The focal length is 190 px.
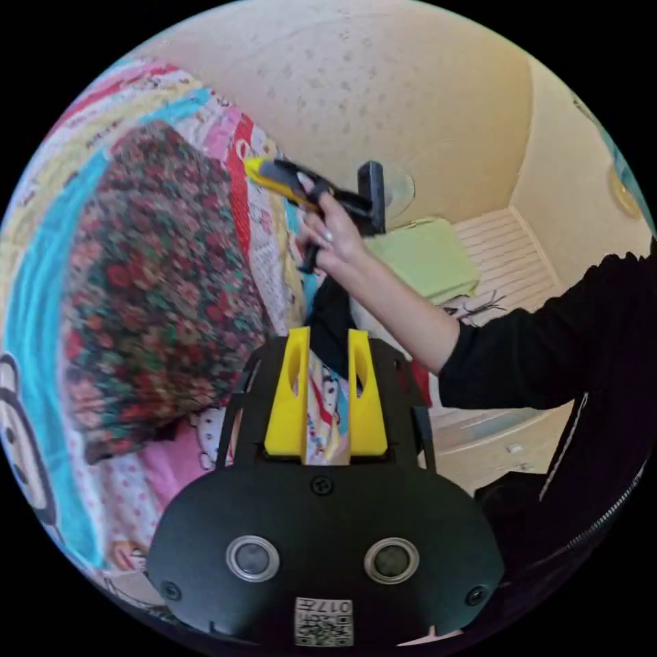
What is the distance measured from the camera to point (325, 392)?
0.416m

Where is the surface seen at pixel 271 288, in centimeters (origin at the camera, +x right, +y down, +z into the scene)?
(-12.6, -9.8, 39.2)

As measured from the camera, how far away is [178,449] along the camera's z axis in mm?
136

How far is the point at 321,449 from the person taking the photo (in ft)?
1.049

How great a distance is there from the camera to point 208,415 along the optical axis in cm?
18.4

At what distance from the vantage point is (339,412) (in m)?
0.436

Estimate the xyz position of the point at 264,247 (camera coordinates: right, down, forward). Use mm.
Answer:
(-153, -202, 405)

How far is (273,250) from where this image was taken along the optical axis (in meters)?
0.433

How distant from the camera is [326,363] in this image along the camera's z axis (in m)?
0.447

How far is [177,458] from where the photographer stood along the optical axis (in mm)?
130

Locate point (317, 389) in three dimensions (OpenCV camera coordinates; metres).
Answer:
(-0.027, 0.115, 0.399)

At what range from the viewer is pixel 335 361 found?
17.29 inches
